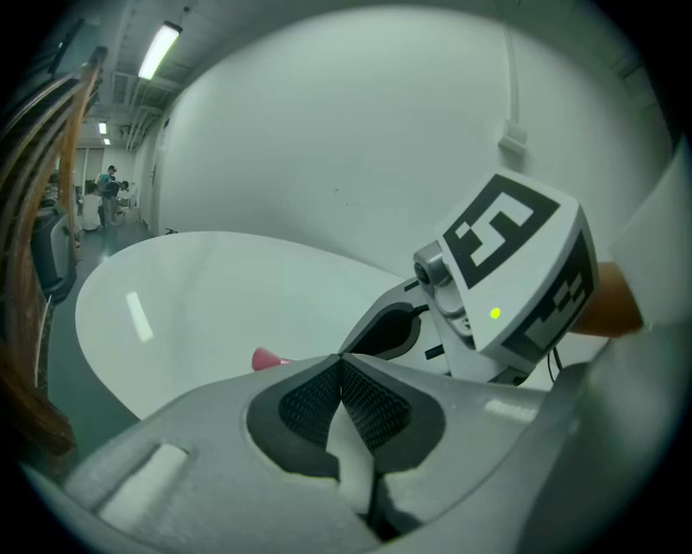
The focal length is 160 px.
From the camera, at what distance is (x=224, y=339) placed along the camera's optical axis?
0.14 metres

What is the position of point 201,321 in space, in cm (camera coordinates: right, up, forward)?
(-16.7, -5.5, 15.0)

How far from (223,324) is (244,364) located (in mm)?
63

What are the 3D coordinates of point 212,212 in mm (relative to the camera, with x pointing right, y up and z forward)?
(-862, 406, 854)

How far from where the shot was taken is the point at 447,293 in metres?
0.09

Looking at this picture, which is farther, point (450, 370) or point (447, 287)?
point (447, 287)

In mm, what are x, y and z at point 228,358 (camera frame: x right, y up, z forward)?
(-112, -81, 128)

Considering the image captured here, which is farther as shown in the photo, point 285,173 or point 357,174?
point 285,173

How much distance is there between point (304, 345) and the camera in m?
0.18

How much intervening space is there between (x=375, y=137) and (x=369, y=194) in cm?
20.6

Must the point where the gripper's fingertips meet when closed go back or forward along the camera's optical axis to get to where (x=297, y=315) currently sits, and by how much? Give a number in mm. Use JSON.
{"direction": "forward", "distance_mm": 112}

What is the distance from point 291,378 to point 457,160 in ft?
2.10

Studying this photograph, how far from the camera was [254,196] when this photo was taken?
692mm

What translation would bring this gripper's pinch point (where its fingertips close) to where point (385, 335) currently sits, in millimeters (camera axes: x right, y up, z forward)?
(30, -4, 35)

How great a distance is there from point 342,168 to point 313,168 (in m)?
0.12

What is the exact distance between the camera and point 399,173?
0.47 metres

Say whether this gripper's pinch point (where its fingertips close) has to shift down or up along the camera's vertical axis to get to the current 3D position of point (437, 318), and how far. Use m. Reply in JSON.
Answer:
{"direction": "up", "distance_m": 0.025}

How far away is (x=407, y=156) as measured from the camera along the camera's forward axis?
441mm

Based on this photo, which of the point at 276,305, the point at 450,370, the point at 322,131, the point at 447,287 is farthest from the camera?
the point at 322,131

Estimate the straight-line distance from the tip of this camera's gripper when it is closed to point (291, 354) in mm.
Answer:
88

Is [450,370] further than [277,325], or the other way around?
[277,325]

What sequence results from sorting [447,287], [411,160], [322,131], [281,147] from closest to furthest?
[447,287] < [411,160] < [322,131] < [281,147]

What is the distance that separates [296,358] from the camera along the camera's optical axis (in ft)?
0.52

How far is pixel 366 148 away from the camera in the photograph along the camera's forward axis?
1.571ft

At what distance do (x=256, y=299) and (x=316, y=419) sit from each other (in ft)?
0.64

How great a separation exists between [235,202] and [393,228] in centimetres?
83.1

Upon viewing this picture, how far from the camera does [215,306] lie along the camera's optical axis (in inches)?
7.09
